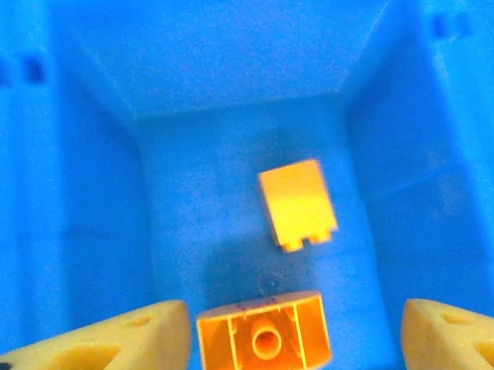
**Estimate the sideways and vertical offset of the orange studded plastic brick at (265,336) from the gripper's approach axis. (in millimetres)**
left: 13 millimetres, down: 78 millimetres

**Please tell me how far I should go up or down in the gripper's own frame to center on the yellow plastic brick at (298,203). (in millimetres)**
down: 29 millimetres

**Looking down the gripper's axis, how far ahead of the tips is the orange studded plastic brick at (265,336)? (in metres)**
0.064 metres

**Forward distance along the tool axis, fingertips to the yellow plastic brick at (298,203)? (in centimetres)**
10.5 centimetres

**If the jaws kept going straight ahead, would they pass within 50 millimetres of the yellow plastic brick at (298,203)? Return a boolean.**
true

